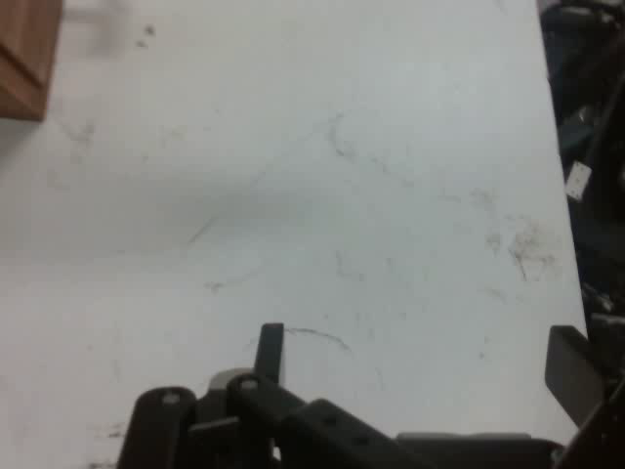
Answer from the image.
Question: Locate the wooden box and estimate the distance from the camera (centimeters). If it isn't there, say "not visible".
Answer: (x=24, y=54), 34.4cm

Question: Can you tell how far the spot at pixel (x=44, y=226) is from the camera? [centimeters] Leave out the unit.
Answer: 37.3

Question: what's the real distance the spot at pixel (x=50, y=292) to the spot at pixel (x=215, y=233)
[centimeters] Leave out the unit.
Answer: 10.6

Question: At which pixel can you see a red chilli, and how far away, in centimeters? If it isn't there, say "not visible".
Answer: not visible

